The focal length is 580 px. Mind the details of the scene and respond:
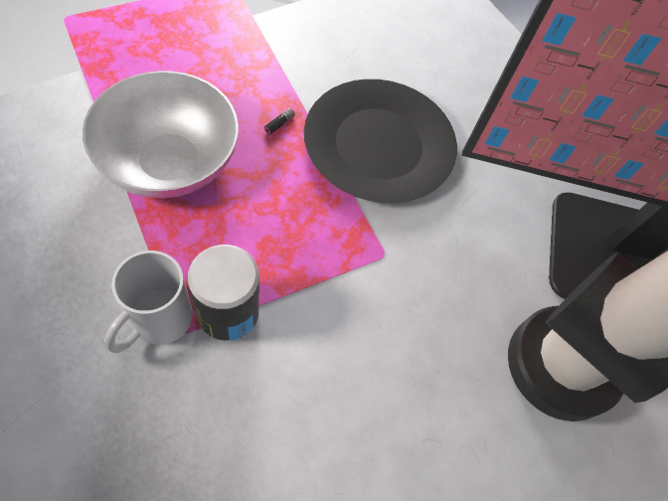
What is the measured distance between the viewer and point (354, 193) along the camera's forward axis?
778 mm

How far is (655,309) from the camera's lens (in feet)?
1.496

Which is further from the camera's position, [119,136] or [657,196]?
[119,136]

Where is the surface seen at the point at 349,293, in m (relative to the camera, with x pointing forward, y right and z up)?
(0.728, 0.019, -0.055)

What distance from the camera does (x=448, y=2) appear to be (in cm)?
100.7

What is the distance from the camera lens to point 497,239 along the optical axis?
79.2cm

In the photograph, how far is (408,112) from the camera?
2.844ft

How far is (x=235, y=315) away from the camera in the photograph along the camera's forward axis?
61.0cm

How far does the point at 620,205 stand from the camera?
0.831 meters

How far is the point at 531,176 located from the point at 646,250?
182 mm

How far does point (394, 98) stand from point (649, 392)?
0.527m

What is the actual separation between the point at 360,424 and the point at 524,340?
21.9 centimetres

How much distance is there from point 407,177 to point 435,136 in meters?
0.086

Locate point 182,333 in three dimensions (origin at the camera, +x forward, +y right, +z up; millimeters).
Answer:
(672, -177, -97)

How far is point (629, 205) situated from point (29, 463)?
838mm

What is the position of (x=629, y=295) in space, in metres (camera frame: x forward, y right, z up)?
(0.496, 0.251, -0.039)

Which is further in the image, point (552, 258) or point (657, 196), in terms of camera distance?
point (552, 258)

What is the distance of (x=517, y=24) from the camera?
1.947m

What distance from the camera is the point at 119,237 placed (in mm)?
727

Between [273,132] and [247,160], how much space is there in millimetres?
63
